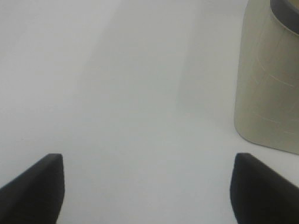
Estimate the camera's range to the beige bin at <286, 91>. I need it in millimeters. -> Somewhere near 322 mm.
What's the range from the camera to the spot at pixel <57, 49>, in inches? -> Approximately 19.9 in.
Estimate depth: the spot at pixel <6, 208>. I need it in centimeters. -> I'd say 7.8 cm.
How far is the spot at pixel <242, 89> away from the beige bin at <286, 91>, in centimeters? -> Somewhere around 8.3 cm.
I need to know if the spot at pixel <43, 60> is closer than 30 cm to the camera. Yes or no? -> No.
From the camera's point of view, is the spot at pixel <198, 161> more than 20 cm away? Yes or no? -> Yes.
